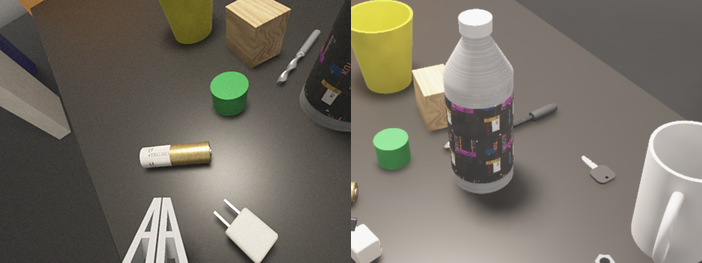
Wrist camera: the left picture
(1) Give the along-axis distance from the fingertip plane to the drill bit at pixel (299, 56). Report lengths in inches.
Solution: 5.5 in
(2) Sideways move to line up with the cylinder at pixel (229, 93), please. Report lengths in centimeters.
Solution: 6.2 cm right
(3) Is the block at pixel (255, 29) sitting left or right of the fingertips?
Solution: right
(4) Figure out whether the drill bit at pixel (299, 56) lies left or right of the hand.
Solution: right
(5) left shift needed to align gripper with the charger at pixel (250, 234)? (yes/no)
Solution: no
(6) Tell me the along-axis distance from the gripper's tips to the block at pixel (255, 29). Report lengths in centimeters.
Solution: 12.3 cm
